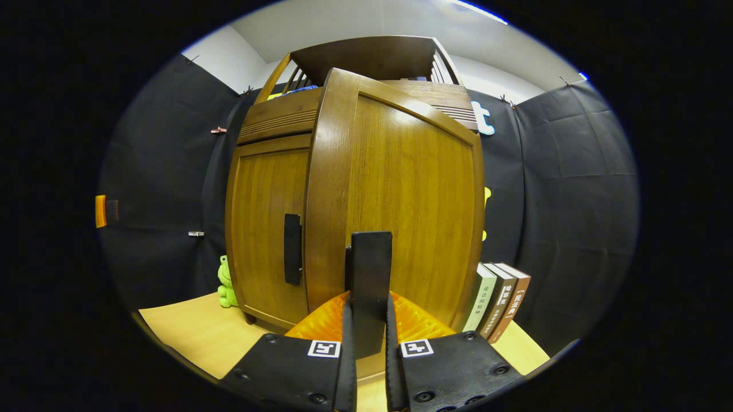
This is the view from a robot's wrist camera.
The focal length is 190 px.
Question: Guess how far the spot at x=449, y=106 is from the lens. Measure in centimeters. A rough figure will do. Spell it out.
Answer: Twenty-eight centimetres

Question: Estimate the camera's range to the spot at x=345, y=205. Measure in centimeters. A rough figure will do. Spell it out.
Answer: Fifteen centimetres

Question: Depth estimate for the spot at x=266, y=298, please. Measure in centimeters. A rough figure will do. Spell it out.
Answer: Thirty-five centimetres

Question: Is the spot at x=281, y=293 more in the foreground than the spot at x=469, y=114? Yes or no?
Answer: No

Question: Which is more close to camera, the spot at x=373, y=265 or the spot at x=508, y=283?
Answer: The spot at x=373, y=265

